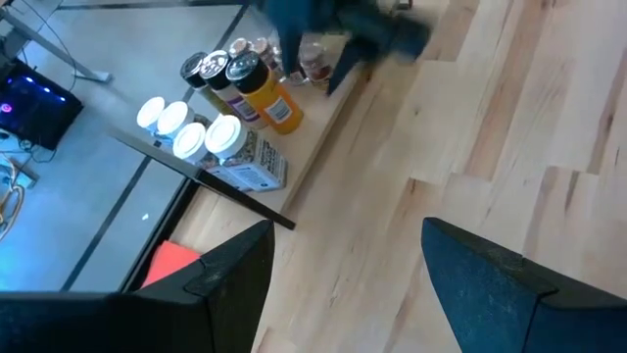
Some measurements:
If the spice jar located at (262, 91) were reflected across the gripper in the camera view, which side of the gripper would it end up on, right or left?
right
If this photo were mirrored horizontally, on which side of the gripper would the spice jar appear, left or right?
right
